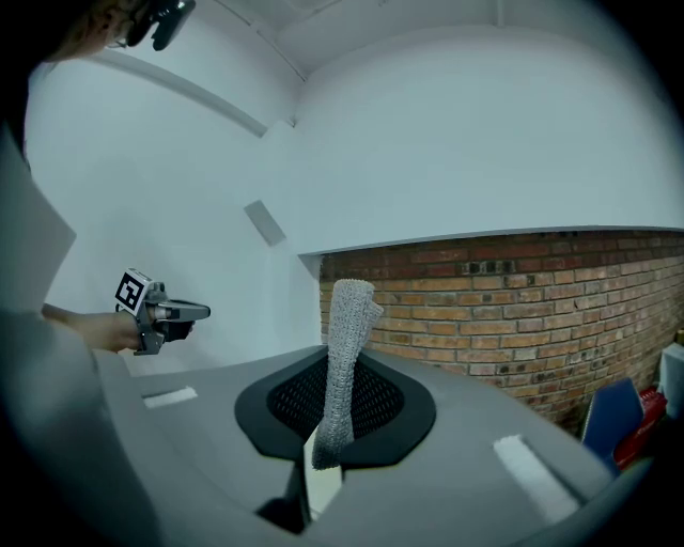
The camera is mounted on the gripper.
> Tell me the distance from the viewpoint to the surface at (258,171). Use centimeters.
68.4
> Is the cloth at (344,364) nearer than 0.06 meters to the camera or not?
no
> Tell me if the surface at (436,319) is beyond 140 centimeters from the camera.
no
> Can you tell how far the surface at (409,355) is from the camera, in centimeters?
61.9
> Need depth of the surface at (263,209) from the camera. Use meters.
0.639
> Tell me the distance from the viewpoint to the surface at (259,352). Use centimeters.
70.0
